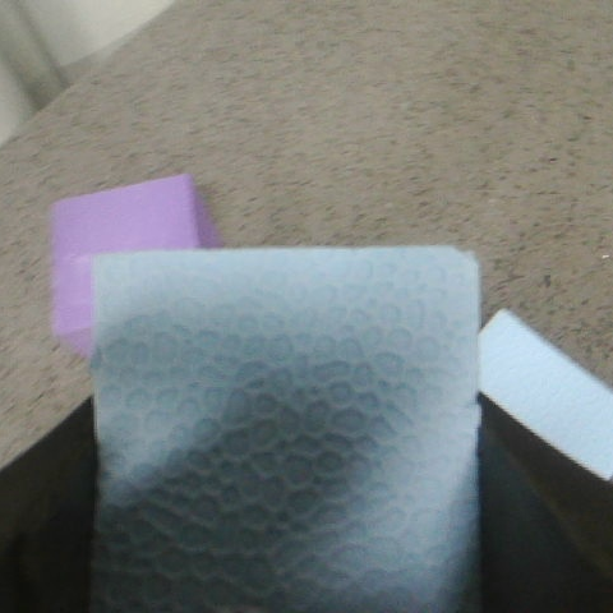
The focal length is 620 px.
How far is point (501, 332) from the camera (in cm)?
21.6
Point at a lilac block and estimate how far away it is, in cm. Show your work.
Position in the image: (161, 213)
Endpoints: (53, 295), (192, 179)
Span in the image = sqrt((192 - 53)**2 + (295 - 179)**2) = 181 px
Real span ~ 7.2 cm
Depth = focal length * real span / span in the image = 620 * 7.2 / 181 = 24.7 cm
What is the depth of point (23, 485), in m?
0.079
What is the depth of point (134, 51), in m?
0.371
